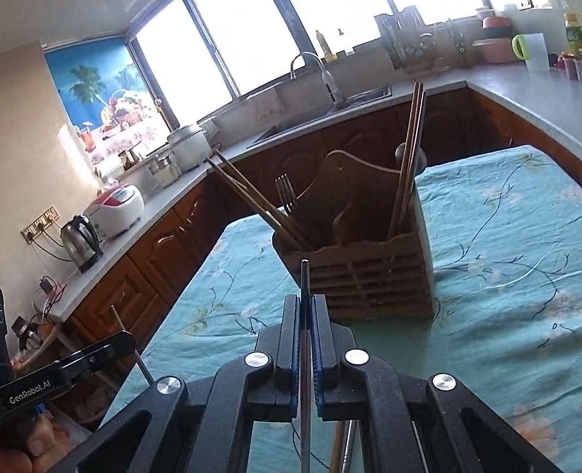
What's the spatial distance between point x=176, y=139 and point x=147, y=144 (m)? ~0.416 metres
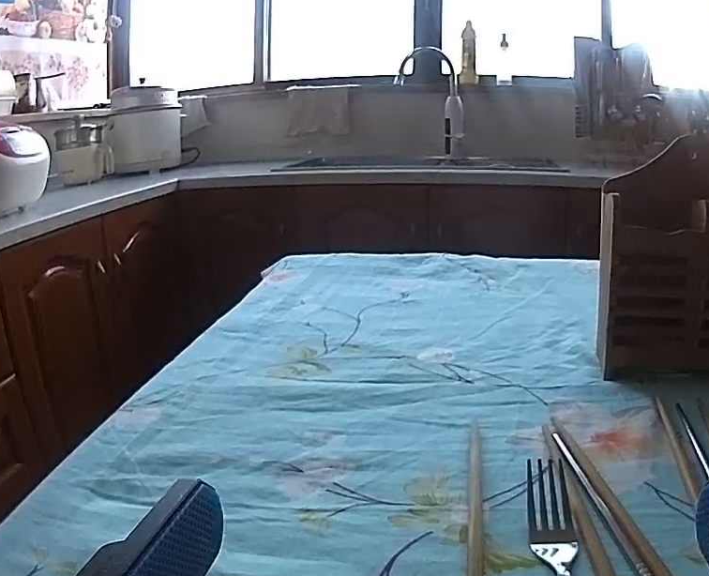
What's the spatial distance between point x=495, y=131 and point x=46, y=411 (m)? ~1.558 metres
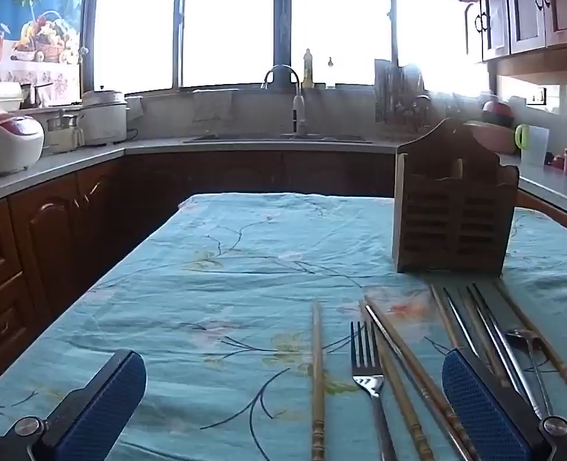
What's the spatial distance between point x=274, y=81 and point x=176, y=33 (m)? ~0.754 metres
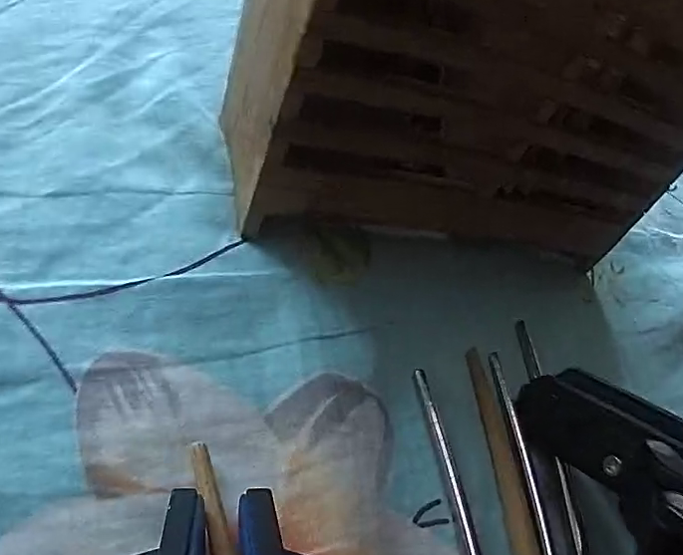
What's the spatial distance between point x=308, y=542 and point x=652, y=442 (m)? ~0.083 metres
